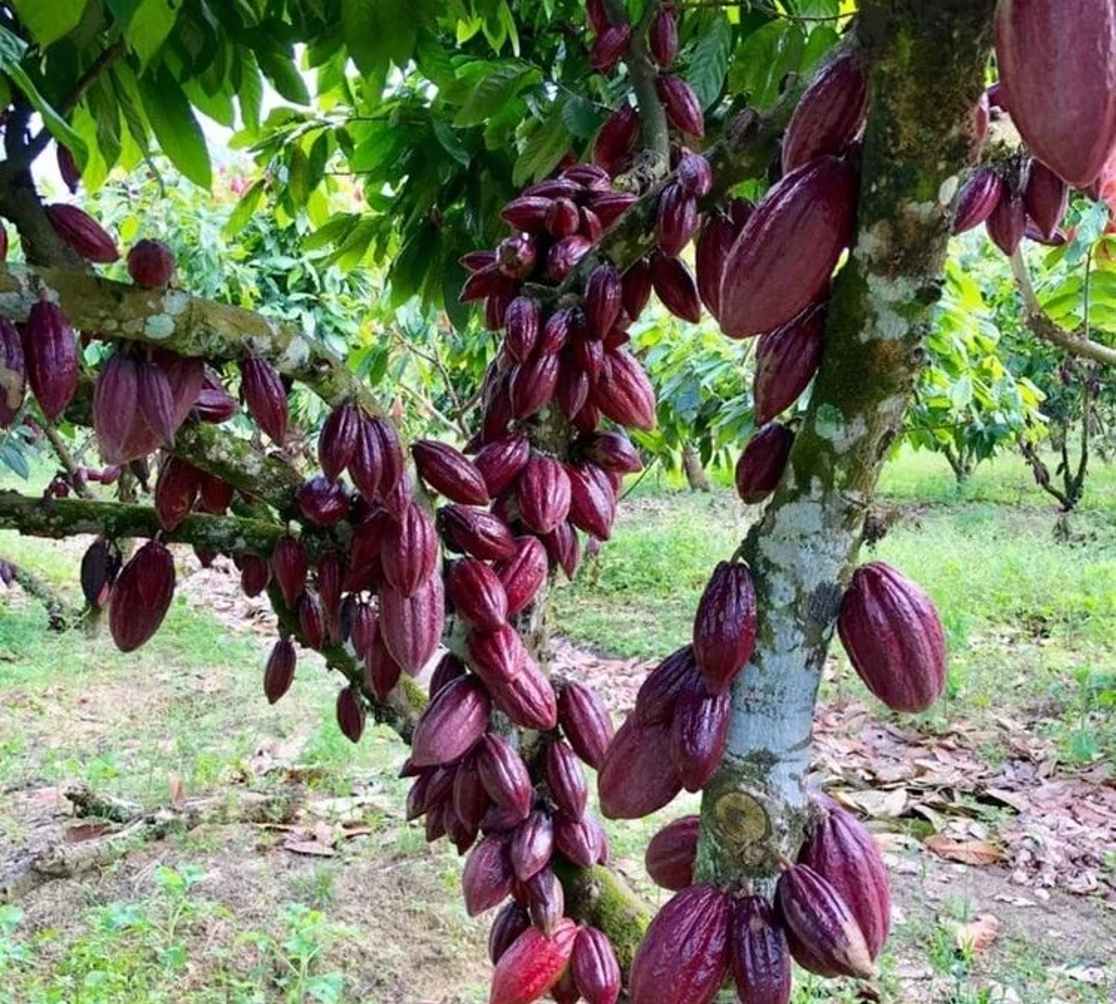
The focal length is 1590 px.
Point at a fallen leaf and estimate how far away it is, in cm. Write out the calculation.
Location: (964, 850)
Edge pixels: (926, 844), (1003, 857)
Size in the image = sqrt((1003 - 926)^2 + (857 - 844)^2) = 78 px
Real size: about 20.4 cm
Distance from the camera = focal length * real size / size in the image = 1590 * 20.4 / 78 = 415.8 cm
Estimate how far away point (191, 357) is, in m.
1.809
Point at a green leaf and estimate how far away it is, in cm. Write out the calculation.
Location: (176, 127)
Edge pixels: (149, 73), (206, 188)
Size in the image = sqrt((206 - 149)^2 + (188 - 73)^2) = 128 px
Real size: about 18.1 cm
Distance from the camera = focal length * real size / size in the image = 1590 * 18.1 / 128 = 224.8 cm
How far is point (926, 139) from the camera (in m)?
1.346
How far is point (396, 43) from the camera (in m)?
2.150
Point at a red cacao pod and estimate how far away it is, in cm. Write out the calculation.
Location: (789, 249)
Edge pixels: (732, 336), (844, 162)
Size in the image = sqrt((844 - 732)^2 + (336 - 162)^2) = 207 px
Real size: about 18.2 cm
Distance from the camera = focal length * real size / size in the image = 1590 * 18.2 / 207 = 139.8 cm
